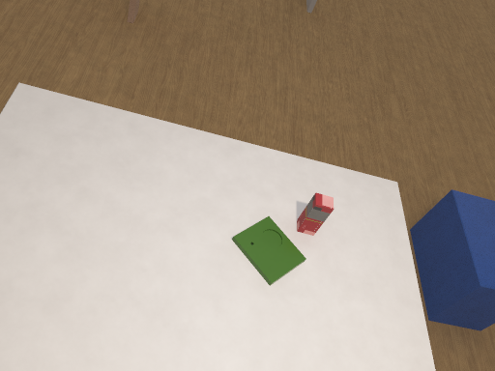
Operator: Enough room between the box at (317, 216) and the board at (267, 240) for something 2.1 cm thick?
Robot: Yep
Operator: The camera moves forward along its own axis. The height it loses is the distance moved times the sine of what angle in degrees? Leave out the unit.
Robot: 48
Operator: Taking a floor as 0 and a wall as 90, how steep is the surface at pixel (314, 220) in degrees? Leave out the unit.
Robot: 90
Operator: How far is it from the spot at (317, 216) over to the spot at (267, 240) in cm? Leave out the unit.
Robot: 12.7
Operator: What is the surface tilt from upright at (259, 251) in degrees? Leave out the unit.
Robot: 90
